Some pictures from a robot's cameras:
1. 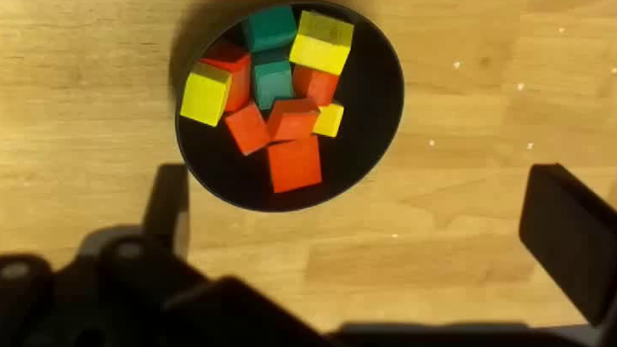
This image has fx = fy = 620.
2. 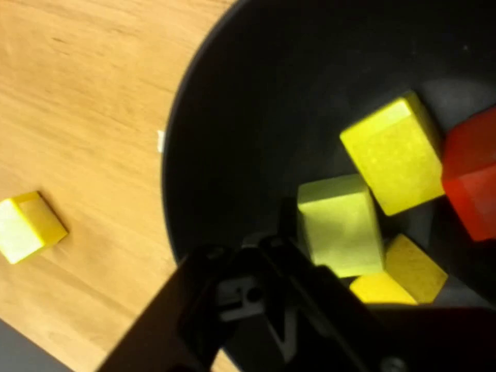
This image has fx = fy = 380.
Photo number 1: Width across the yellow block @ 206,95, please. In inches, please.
1.2in

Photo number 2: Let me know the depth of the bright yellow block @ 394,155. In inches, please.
5.4in

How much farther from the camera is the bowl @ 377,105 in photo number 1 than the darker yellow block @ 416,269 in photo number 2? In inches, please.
13.3in

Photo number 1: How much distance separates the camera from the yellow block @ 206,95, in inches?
17.8in

